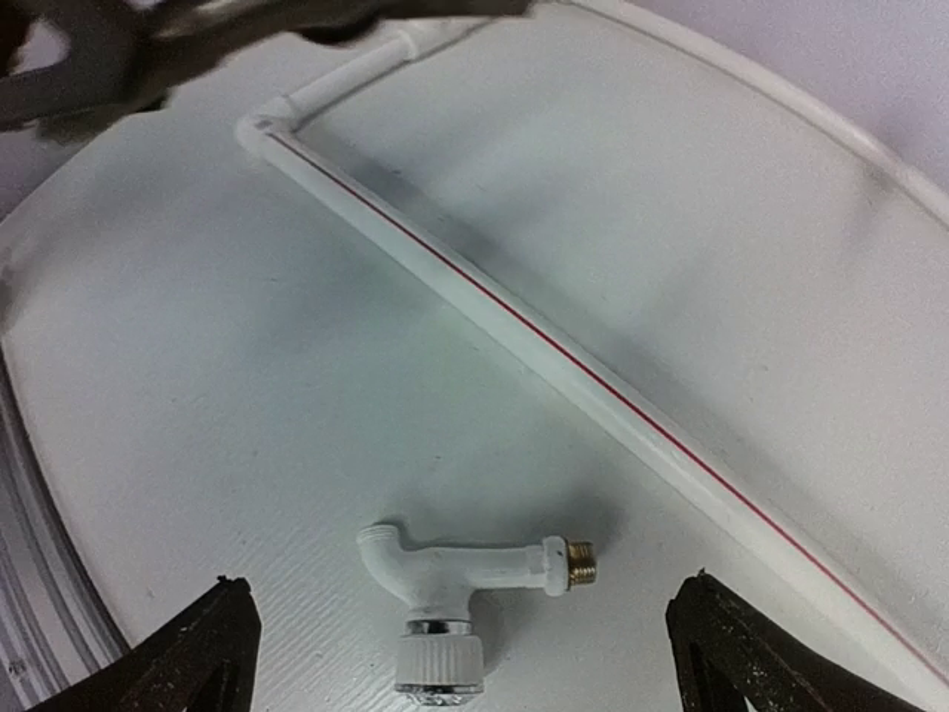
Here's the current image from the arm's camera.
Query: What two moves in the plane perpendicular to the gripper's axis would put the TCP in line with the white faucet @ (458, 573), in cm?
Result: The gripper should go 0.4 cm left and 9.0 cm down.
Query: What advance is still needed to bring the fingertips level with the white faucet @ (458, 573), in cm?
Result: Looks like 8.4 cm.
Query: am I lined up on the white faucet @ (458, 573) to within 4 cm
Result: No
